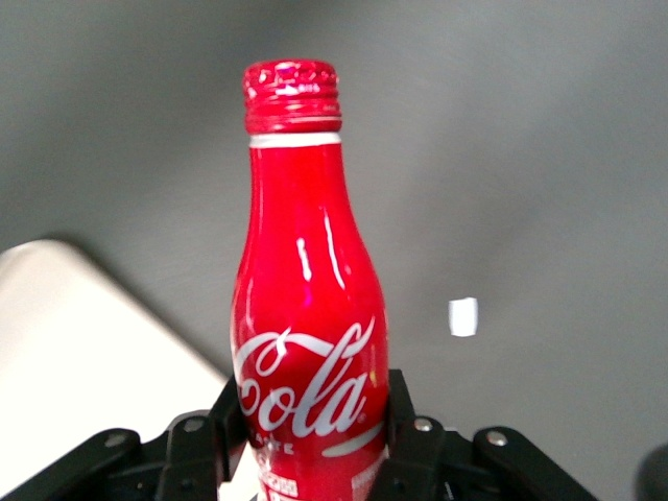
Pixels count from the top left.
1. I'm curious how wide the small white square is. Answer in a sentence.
The physical width of the small white square comes out to 21 millimeters.
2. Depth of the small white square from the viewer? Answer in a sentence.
The small white square sits 298 millimeters from the camera.
